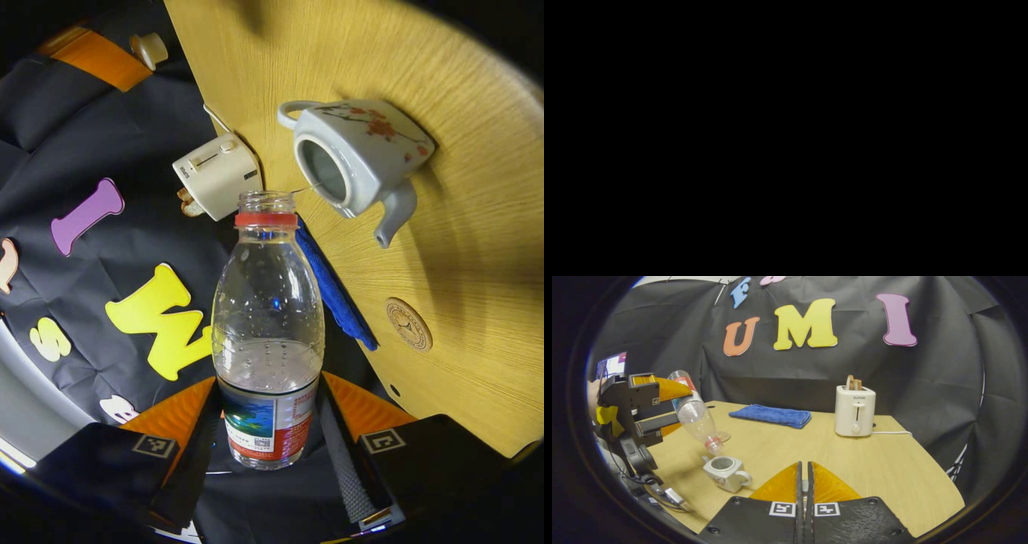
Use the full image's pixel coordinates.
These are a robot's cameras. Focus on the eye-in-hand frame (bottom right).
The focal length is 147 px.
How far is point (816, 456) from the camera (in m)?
0.35
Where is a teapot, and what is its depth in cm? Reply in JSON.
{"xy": [724, 472], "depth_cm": 17.6}
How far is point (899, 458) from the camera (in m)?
0.29
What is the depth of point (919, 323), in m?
0.42
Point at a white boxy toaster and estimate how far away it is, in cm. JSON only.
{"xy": [854, 410], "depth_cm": 42.8}
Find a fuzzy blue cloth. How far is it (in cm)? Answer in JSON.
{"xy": [770, 415], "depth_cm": 61.6}
